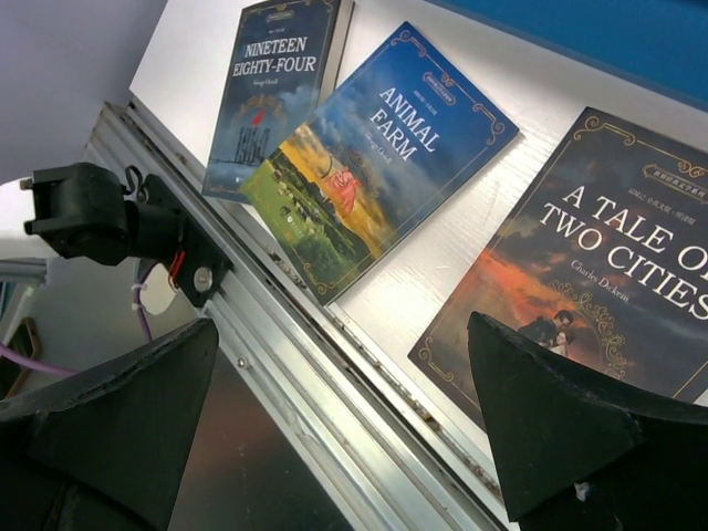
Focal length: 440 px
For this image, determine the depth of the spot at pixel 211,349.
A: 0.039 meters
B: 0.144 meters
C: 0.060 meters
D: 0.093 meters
B
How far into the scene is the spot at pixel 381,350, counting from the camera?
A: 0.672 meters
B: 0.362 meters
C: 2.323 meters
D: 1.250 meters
B
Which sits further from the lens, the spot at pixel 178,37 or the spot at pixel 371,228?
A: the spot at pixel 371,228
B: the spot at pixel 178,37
B
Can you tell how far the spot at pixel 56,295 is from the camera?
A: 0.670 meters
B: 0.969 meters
A
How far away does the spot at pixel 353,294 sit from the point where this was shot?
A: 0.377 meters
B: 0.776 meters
A
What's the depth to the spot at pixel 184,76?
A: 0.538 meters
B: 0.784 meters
A
